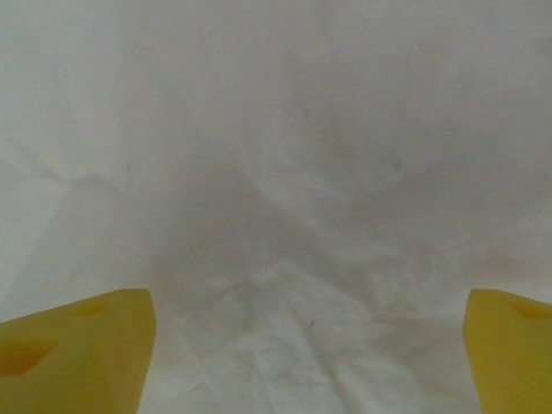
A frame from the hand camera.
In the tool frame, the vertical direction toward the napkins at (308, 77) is up.
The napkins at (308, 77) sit 51 mm from the gripper's fingertips.
